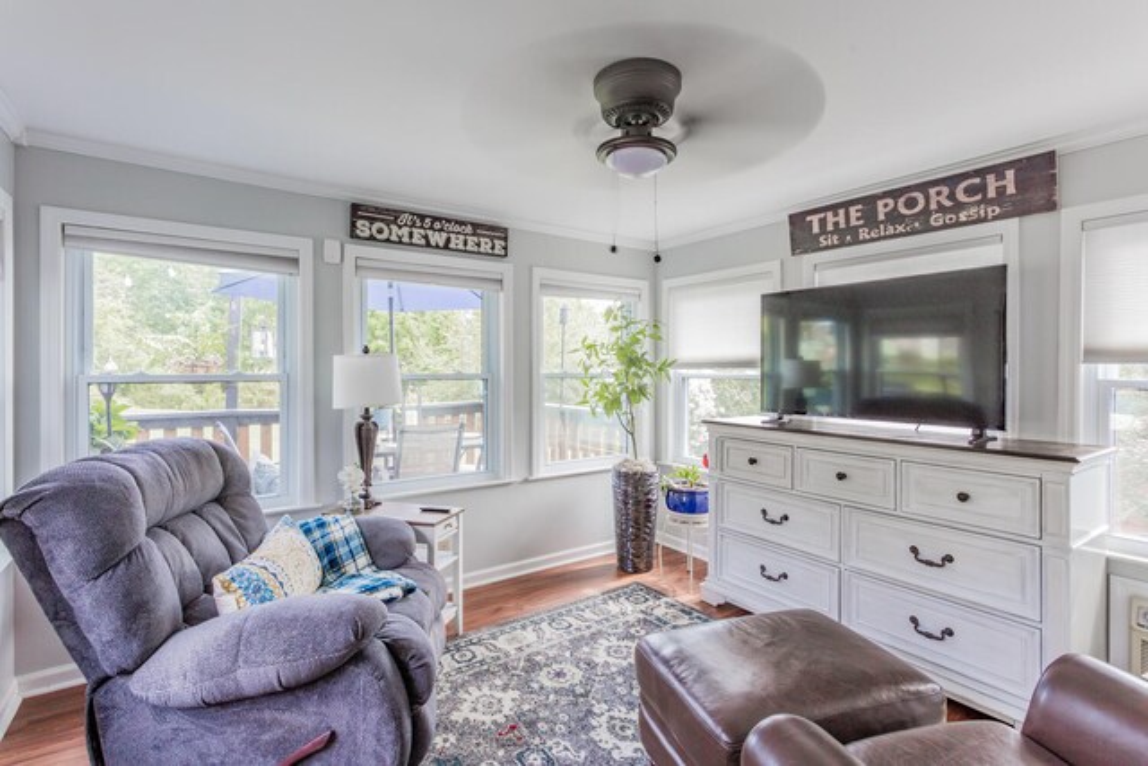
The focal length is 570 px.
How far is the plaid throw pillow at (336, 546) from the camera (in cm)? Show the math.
Opposite edges: (322, 514), (347, 576)
Actual size ≈ 27.1 cm
Size in pixels = sqrt((347 - 322)^2 + (576 - 514)^2) = 67 px
Depth = focal length * actual size / size in pixels = 570 * 27.1 / 67 = 230.6 cm
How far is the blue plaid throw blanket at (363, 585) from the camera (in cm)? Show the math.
Opposite edges: (335, 577), (415, 591)
Actual size ≈ 29.4 cm
Size in pixels = sqrt((415 - 335)^2 + (591 - 577)^2) = 81 px
Depth = focal length * actual size / size in pixels = 570 * 29.4 / 81 = 206.9 cm
